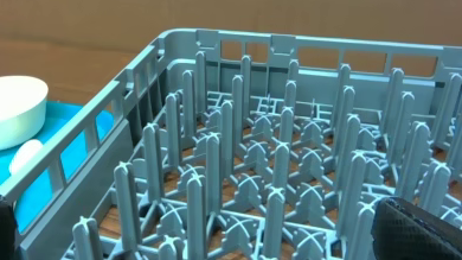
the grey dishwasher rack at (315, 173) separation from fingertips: 30.0 cm
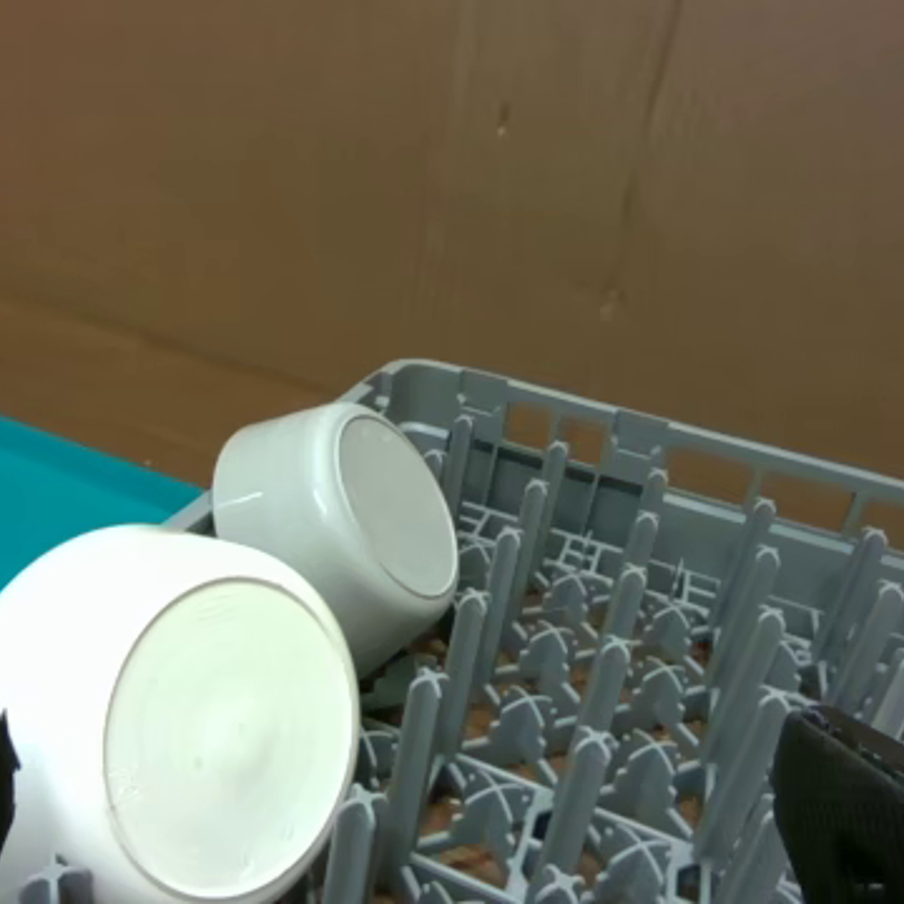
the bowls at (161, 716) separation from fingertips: 12.1 cm
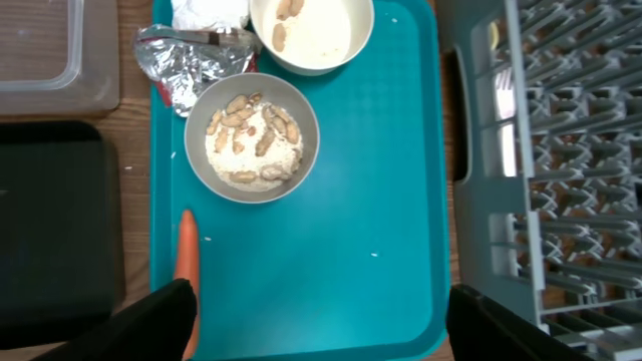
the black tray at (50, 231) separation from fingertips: 33.5 cm
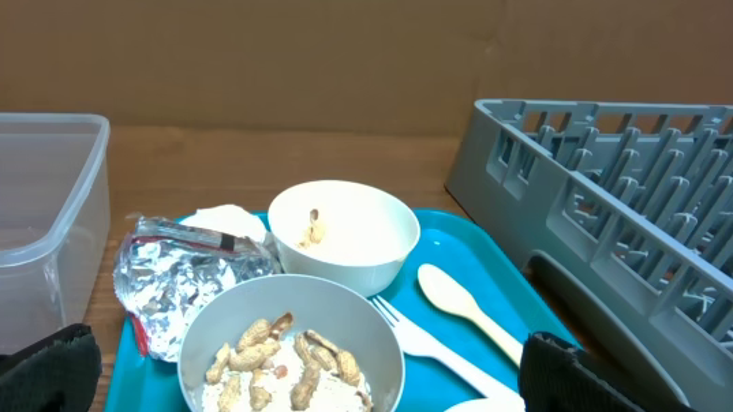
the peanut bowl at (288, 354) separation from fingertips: 19.4 cm
